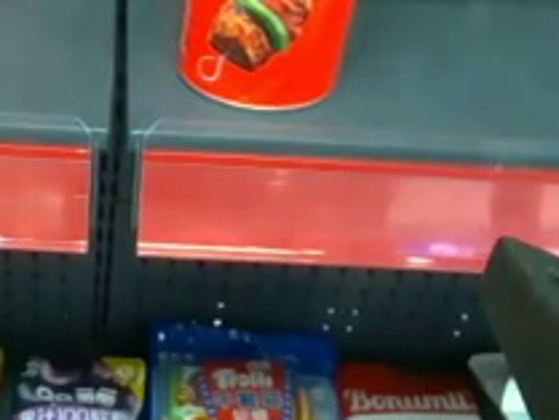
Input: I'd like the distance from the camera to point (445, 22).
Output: 45.8 cm
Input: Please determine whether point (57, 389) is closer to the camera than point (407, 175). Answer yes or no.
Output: no
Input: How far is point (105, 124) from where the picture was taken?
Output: 33.1 cm
